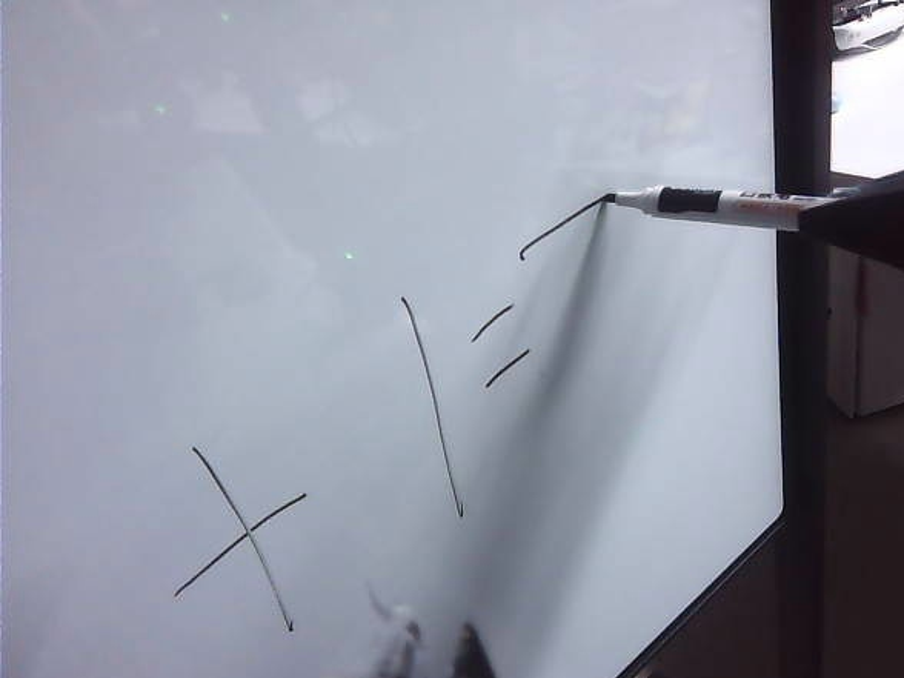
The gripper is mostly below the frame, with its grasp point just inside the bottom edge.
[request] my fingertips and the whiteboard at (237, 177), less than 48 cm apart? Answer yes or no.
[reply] yes
